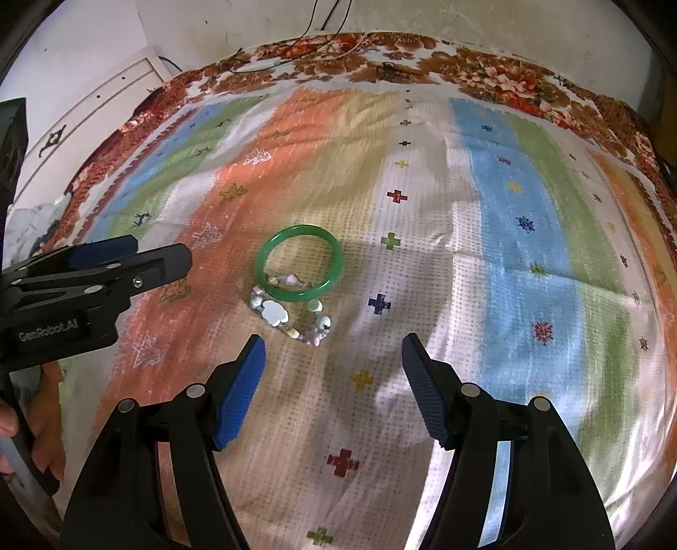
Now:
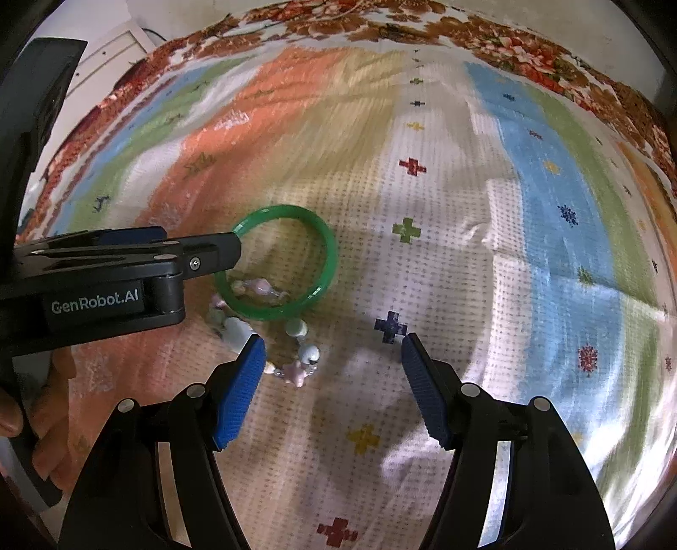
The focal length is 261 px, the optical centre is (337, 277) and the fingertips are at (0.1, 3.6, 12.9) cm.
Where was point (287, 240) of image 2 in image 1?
[307, 249]
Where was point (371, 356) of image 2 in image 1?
[366, 322]
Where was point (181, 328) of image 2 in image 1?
[227, 310]
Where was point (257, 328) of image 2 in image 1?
[286, 308]
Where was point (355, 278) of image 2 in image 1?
[355, 273]
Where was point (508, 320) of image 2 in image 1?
[467, 300]
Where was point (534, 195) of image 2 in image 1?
[492, 210]
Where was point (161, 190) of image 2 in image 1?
[201, 211]
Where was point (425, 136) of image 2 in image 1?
[408, 171]
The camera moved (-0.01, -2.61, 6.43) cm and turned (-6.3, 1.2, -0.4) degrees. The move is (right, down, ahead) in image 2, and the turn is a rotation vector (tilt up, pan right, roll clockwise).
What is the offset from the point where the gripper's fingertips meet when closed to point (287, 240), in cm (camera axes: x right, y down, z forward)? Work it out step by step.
Same point in image 1: (307, 249)
Lens distortion: small
With the camera's turn undone = (307, 249) rotated by (6.3, -1.2, 0.4) degrees = (301, 219)
Shift in y = 219 − 240 = -21 px
Pixels from centre = 219 − 277 = -58 px
Depth = (focal length × move down − pixels from centre × move ahead) ÷ shift = (261 × (-2.61) − (-58) × 6.43) ÷ (-21) = (-681.21 − (-372.94)) ÷ (-21) = -308.27 ÷ (-21) = 14.7 cm
Right of the camera = (x − centre x) × depth ÷ focal length = (287 − 337) × 14.7 ÷ 261 = -2.8 cm
Down from the camera = (y − centre y) × depth ÷ focal length = (240 − 277) × 14.7 ÷ 261 = -2.1 cm
Offset = (right, down, depth) − fingertips = (-2.8, -2.1, 14.7) − (0.1, 3.6, 12.9) = (-2.9, -5.7, 1.8) cm
Between the fingers? no
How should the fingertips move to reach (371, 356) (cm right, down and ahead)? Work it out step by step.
Same point in image 1: (366, 322)
Lens distortion: small
With the camera's turn undone = (366, 322) rotated by (6.3, -1.2, 0.4) degrees = (360, 293)
Shift in y = 293 − 356 = -63 px
Pixels from centre = 293 − 277 = 16 px
Depth = (focal length × move down − pixels from centre × move ahead) ÷ shift = (261 × (-2.61) − 16 × 6.43) ÷ (-63) = (-681.21 − 102.88) ÷ (-63) = -784.09 ÷ (-63) = 12.4 cm
Right of the camera ≈ 1.7 cm
Down from the camera ≈ 3.9 cm
Offset = (right, down, depth) − fingertips = (1.7, 3.9, 12.4) − (0.1, 3.6, 12.9) = (1.6, 0.3, -0.5) cm
Between the fingers? yes
